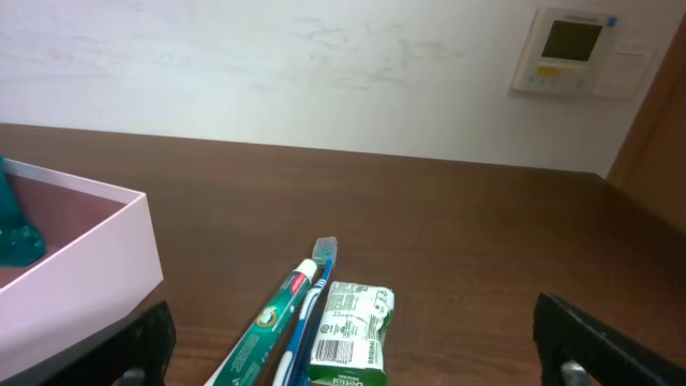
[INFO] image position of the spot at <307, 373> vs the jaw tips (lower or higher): Lower.
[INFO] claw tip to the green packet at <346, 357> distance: 0.16 metres.
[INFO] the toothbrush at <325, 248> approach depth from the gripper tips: 0.23 metres.
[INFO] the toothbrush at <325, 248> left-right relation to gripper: Left.
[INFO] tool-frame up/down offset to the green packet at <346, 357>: 0.13 metres down.
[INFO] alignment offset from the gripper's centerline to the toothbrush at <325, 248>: 0.02 metres left and 0.13 metres down.
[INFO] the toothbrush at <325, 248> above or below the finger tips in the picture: Above.
